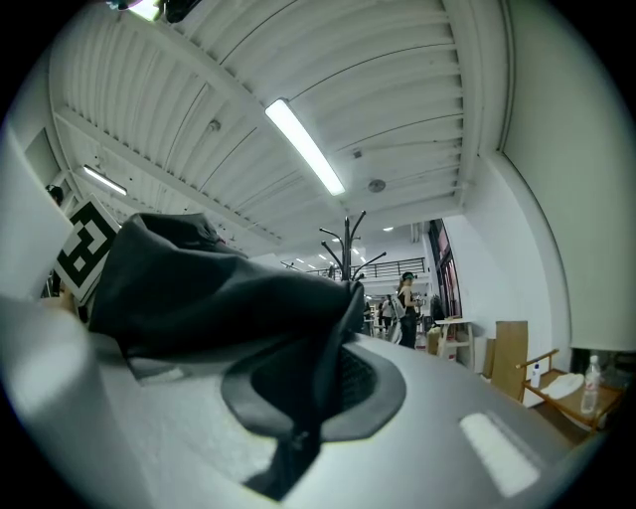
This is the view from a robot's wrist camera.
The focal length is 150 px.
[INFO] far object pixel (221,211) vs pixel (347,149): pixel (221,211)
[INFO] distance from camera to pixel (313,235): 3.36m
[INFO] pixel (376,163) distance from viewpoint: 1.67m
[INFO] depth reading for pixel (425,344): 2.34m
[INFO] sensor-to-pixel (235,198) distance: 2.41m
